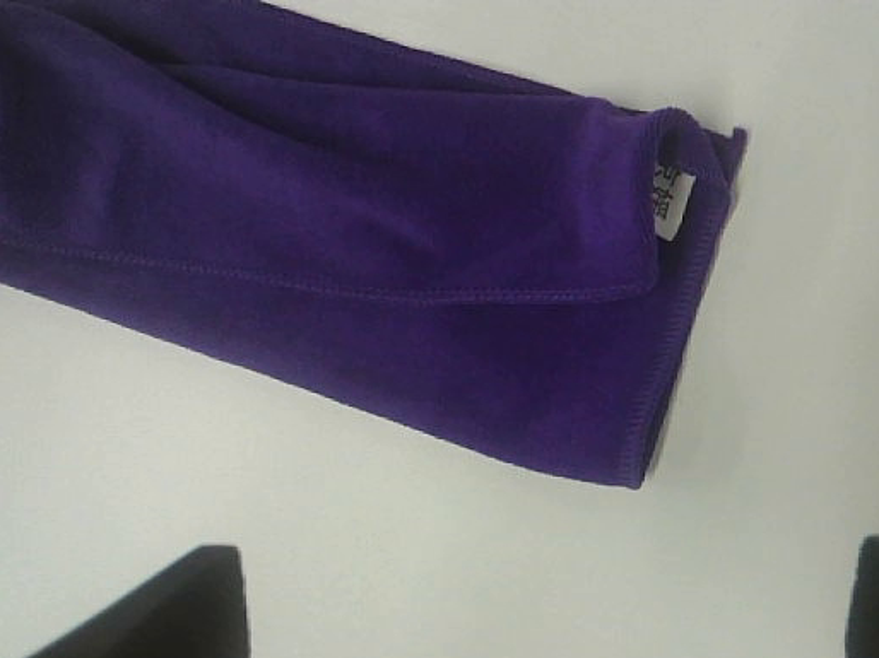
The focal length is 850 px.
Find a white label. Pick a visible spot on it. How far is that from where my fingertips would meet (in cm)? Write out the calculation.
Where the fingertips would meet: pixel (545, 603), depth ≈ 12.0 cm
White label: pixel (667, 195), depth ≈ 28.8 cm
Ahead = object depth - fingertip depth = 28.8 - 12.0 = 16.8 cm
Right of the fingertips ≈ 4.1 cm
Down from the fingertips ≈ -9.4 cm
Straight-line distance = √(ahead² + right² + down²) = √(16.8² + 4.1² + (-9.4)²) = 19.7 cm
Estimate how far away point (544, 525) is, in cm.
30.1
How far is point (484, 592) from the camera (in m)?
0.304
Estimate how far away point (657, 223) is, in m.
0.289
